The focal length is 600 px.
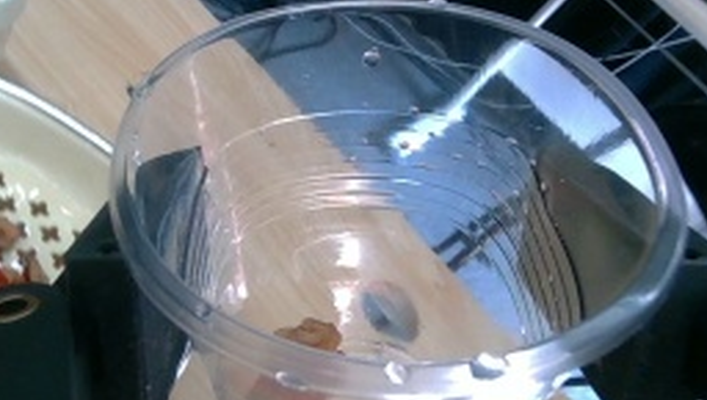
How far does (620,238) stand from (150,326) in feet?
0.215

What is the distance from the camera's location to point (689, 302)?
7.7cm

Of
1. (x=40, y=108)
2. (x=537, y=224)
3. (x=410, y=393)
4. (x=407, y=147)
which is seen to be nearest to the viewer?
(x=410, y=393)

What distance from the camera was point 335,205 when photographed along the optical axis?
144mm

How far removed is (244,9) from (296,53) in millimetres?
1637

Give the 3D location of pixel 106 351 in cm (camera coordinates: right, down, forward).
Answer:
(-3.1, 1.9, 7.4)

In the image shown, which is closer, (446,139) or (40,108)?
(446,139)

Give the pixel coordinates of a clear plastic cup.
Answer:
(399, 238)

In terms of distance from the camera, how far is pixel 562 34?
6.045 feet

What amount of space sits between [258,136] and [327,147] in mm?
19

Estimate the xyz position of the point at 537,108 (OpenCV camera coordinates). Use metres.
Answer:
(0.032, -0.016, 0.107)

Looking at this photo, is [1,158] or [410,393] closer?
[410,393]

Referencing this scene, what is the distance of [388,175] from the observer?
0.463 ft

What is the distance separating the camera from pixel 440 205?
141 mm

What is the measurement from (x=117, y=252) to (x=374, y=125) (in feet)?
0.240

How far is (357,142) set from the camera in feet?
0.443

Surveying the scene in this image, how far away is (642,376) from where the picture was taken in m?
0.081

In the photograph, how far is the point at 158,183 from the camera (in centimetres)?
8.8
